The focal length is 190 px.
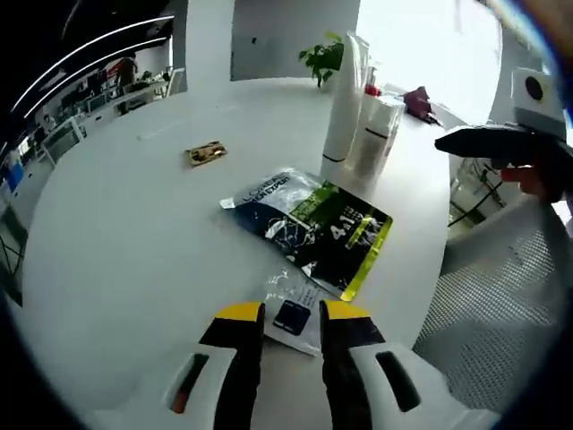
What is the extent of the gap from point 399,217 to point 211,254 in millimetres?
218

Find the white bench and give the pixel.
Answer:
(116, 233)

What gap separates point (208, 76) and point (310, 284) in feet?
9.944

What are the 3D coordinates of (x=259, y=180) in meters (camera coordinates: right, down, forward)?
(-0.039, -0.043, 0.234)

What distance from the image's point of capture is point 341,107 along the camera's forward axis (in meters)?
0.174

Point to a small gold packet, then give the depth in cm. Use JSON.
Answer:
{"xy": [206, 152], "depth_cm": 27.4}

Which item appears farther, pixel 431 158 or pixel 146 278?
pixel 431 158

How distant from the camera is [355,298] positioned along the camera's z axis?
0.140 m

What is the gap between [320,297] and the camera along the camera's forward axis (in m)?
0.139

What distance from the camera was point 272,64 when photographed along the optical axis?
2.293 m

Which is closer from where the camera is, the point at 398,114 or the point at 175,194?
the point at 398,114

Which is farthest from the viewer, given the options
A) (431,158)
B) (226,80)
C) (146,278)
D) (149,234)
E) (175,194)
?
(226,80)

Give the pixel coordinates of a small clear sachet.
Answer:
(291,313)

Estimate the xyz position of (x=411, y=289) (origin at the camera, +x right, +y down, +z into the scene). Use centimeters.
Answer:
(11.6, 7.2, 14.5)

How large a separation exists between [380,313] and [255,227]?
13.9 cm

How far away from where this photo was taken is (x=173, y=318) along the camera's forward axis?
0.113m

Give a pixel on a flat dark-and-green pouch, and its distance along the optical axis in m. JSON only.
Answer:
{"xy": [312, 231], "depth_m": 0.181}

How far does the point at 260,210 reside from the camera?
19.4cm

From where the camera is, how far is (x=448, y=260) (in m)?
0.176

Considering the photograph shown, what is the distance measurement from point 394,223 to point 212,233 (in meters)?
0.202

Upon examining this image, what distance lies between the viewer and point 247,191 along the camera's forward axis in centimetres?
21.7

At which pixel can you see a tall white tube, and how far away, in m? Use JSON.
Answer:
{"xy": [345, 107], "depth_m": 0.172}
